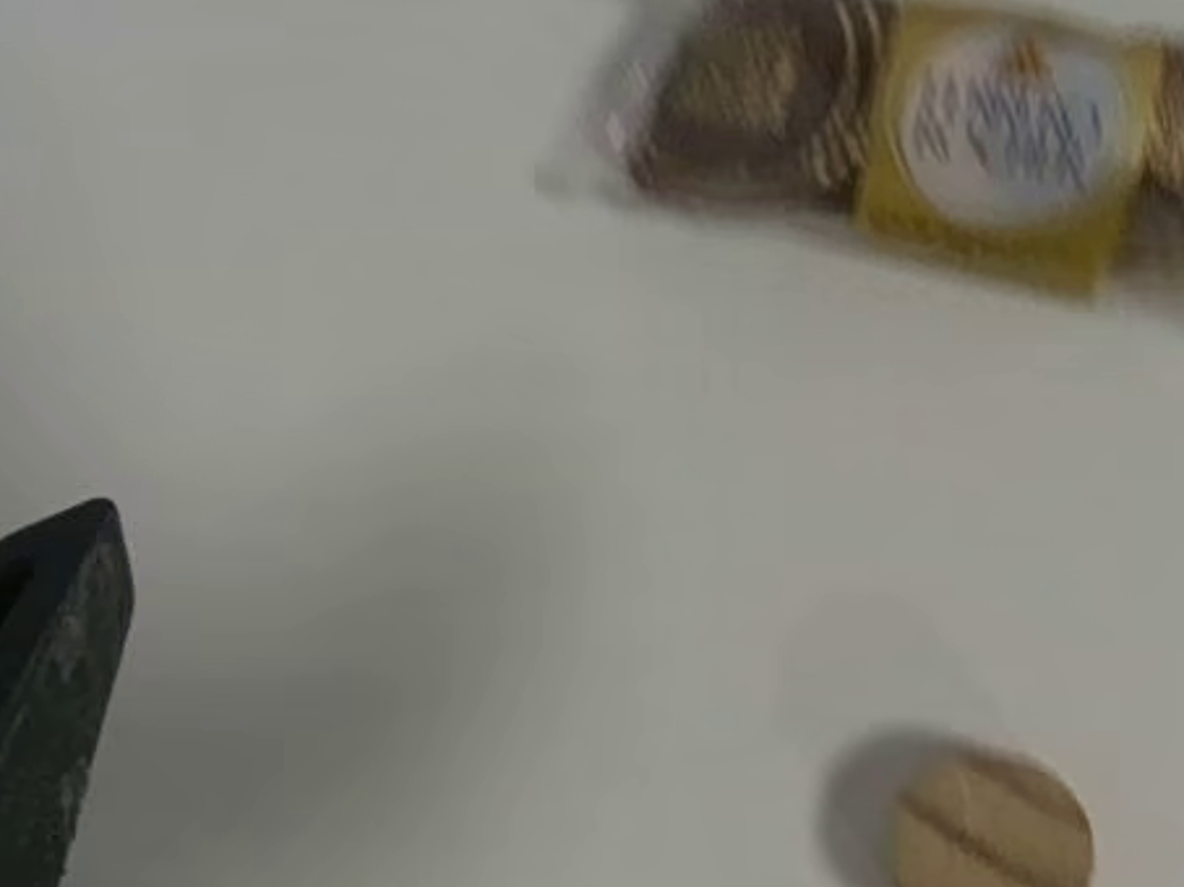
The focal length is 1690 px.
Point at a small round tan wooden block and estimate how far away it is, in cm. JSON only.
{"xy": [994, 836], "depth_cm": 26.5}
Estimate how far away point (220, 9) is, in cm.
32.0
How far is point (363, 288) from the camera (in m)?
0.311
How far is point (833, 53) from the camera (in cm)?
27.3
